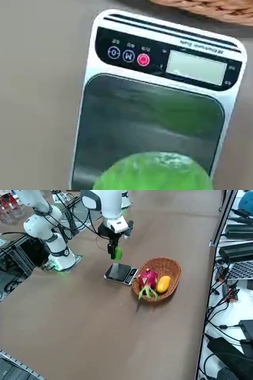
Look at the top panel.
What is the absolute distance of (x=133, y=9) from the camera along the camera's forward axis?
327 millimetres

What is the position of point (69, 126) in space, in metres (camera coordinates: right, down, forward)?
(-0.060, 0.035, 0.361)

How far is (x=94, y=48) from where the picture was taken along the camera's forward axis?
0.32 meters

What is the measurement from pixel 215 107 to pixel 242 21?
3.40 inches

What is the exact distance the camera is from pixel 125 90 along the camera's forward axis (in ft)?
1.04

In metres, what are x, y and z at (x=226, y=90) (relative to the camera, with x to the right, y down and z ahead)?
(0.096, -0.005, 0.300)

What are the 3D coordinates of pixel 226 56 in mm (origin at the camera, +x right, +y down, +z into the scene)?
(94, -35, 296)

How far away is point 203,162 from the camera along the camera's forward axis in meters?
0.31

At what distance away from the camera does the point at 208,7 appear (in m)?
0.25

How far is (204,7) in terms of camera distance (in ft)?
0.83

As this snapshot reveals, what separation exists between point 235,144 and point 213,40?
0.11 metres

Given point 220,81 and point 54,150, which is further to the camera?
point 54,150

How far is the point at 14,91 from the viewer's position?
366 mm

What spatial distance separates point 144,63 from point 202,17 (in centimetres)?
7.2

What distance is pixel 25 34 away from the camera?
35.3 cm

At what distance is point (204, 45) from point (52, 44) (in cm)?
15.4

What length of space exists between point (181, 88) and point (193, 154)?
6.6 centimetres

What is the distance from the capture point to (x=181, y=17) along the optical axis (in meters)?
0.32

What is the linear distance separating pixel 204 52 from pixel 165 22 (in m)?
0.04
